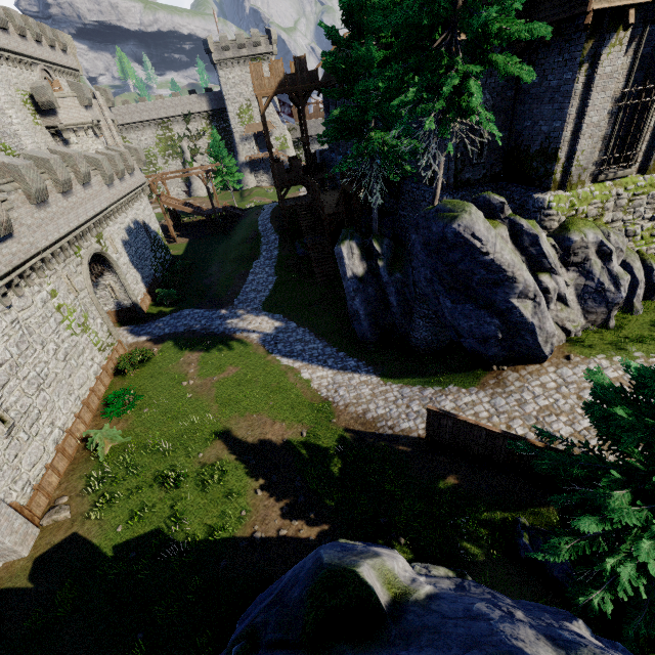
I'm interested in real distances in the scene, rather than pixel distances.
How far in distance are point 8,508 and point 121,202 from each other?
78.4 feet

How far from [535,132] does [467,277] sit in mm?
7122

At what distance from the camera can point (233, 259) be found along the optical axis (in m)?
33.7

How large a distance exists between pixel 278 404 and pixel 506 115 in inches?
684

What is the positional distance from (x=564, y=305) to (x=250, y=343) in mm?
17484

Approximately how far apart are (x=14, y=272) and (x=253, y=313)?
1358 centimetres

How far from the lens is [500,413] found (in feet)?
41.8

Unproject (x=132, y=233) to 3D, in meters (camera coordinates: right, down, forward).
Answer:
(-17.52, -8.42, 29.44)

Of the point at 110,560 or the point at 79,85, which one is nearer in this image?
the point at 110,560

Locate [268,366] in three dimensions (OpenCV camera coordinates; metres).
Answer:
(-3.57, 2.39, 19.84)

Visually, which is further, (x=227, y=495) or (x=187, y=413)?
(x=187, y=413)

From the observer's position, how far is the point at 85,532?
1271 cm

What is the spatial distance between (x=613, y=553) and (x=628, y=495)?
1.56 m

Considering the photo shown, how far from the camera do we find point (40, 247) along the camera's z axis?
54.7ft

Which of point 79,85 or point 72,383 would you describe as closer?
point 72,383

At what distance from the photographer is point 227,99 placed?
2243 inches

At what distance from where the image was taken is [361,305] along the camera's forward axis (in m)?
19.4

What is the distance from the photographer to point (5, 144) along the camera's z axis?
97.3ft

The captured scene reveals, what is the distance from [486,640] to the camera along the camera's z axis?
412cm

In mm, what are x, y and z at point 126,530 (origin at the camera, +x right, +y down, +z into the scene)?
(-7714, 7793, 12562)

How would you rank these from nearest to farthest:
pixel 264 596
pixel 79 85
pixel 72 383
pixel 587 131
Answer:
pixel 264 596 → pixel 587 131 → pixel 72 383 → pixel 79 85

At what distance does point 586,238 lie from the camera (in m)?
13.0

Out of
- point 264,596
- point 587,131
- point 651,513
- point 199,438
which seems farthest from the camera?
point 199,438
